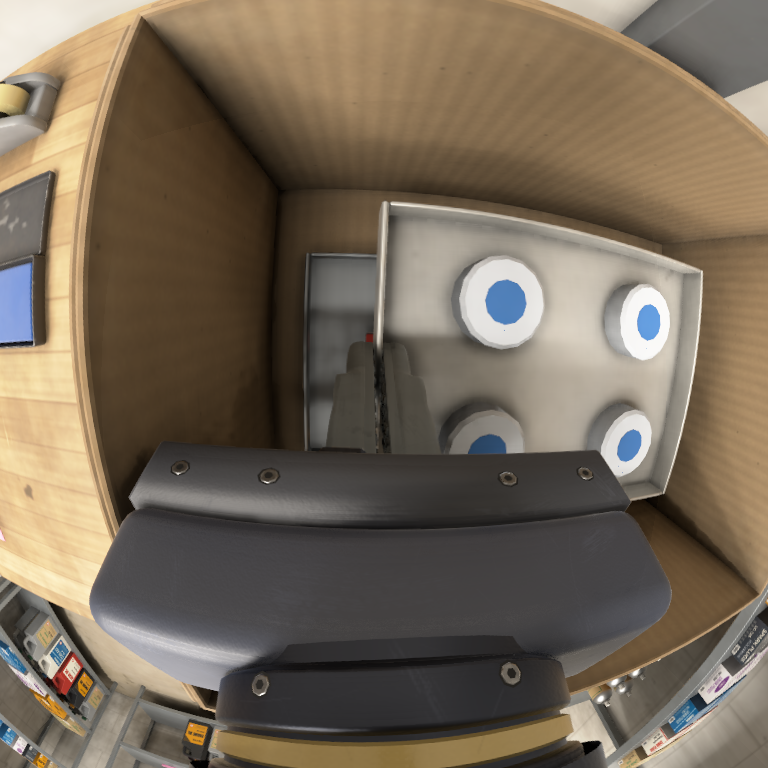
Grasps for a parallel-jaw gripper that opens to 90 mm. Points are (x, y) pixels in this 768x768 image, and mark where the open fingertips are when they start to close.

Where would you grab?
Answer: [[574, 331], [674, 299]]

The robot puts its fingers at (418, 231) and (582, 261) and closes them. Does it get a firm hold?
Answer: No

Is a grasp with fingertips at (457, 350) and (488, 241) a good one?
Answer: Yes

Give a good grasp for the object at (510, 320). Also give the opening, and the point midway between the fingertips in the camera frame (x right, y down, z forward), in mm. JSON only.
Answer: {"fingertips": [[486, 245], [501, 356]], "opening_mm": 54, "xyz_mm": [52, -39, 160]}

